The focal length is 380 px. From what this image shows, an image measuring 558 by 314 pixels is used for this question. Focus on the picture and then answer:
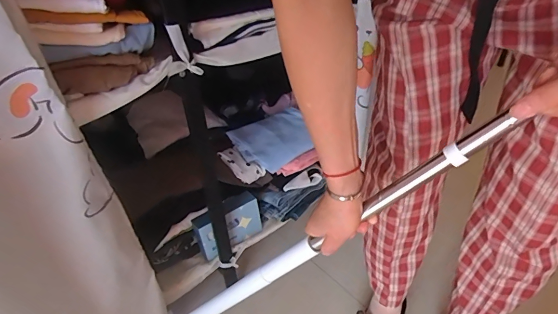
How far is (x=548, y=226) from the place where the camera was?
50.5cm

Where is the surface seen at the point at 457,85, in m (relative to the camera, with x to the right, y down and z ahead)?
(0.236, -0.095, 0.503)

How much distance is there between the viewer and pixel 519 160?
1.651ft

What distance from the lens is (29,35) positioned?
0.431 metres

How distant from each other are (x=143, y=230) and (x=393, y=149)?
0.508 meters

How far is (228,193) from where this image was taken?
0.848 metres

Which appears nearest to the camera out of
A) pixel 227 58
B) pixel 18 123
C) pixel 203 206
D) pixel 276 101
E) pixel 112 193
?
pixel 18 123

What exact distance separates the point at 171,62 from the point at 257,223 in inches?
18.21

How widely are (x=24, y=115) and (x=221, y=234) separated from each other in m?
0.479

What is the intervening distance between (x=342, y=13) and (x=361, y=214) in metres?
0.234

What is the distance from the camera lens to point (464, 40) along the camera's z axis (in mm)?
479

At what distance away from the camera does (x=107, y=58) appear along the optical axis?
50.1 cm

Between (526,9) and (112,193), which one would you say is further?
(112,193)

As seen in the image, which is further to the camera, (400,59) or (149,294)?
(149,294)

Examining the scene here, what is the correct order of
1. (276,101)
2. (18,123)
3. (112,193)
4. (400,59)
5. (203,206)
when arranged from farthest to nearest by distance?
(276,101) > (203,206) > (112,193) > (400,59) > (18,123)

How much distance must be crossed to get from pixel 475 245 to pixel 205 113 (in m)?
0.674

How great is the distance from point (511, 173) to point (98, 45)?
0.577 m

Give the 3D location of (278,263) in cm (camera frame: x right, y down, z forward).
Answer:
(0.0, 15.5, 55.6)

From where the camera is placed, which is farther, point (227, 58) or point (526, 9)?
point (227, 58)

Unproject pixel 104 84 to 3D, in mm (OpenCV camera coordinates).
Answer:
(-230, -95, 500)

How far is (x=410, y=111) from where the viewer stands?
0.513 metres

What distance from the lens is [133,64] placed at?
1.710 ft

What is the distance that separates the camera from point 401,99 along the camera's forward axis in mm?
520
